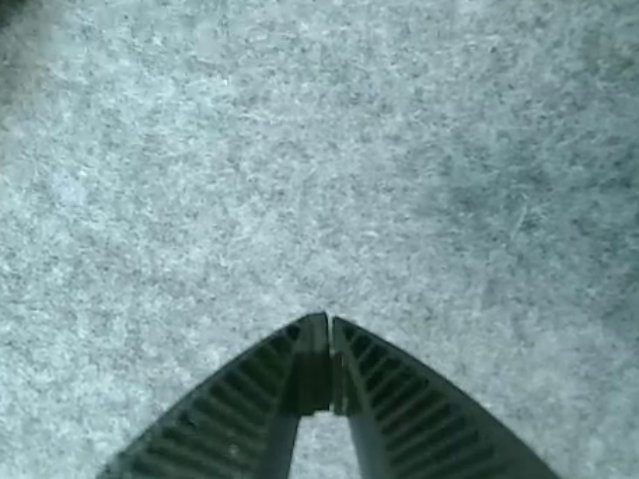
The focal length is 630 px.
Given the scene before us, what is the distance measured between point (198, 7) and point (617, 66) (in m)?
0.102

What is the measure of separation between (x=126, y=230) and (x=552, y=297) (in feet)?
0.380

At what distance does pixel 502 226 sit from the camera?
0.495 feet

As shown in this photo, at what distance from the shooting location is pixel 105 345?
19.3 cm

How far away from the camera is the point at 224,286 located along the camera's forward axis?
17.7 cm

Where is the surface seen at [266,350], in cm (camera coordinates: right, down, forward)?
(-1.0, 2.1, 12.0)

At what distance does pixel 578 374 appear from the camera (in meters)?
0.154

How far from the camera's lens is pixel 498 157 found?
0.484ft

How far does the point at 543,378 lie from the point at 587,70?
0.248ft

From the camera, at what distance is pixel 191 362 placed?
0.608 feet

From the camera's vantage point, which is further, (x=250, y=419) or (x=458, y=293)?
(x=458, y=293)

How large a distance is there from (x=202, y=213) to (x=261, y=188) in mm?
19

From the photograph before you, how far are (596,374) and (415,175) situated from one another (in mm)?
66

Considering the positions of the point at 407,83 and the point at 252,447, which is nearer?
the point at 252,447

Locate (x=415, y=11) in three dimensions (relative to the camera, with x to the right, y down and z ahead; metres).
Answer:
(0.022, -0.053, 0.146)

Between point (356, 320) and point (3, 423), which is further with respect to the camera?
point (3, 423)

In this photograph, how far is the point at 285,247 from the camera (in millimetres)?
169

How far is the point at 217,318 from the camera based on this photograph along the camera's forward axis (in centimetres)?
18.0

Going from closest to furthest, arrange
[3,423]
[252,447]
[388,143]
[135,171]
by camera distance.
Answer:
[252,447] → [388,143] → [135,171] → [3,423]

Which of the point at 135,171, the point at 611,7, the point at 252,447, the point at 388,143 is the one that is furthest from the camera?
the point at 135,171

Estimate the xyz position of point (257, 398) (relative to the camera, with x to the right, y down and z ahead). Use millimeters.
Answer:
(-10, 26, 106)

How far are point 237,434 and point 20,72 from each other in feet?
0.434

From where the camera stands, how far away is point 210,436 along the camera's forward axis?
96 millimetres
